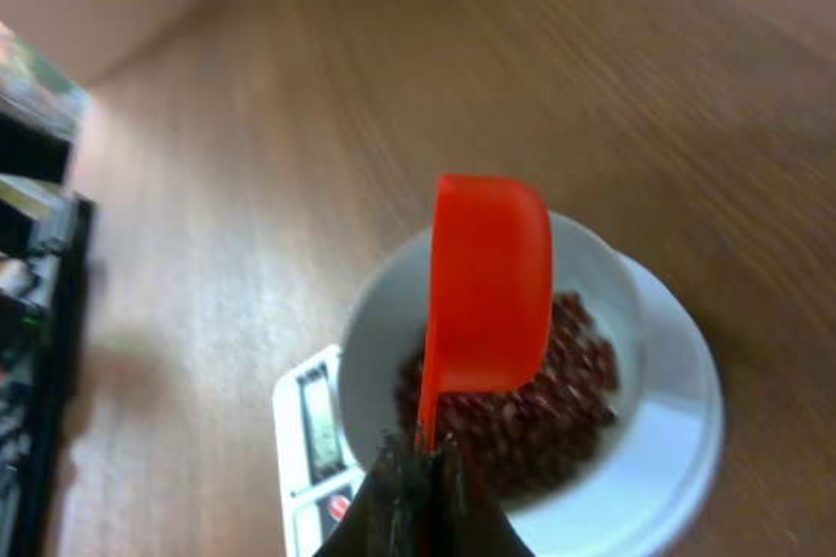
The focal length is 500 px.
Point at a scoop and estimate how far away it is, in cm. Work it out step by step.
Location: (491, 237)
Endpoints: (429, 311), (548, 321)
Apparent size = √((548 − 429)² + (321 − 311)²) = 119 px
Real size ≈ 2.5 cm
Distance = focal length × real size / apparent size = 500 × 2.5 / 119 = 10.5 cm
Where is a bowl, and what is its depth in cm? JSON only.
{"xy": [384, 333], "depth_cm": 22.1}
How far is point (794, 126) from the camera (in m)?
0.263
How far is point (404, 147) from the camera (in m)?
0.392
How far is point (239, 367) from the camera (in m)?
0.353
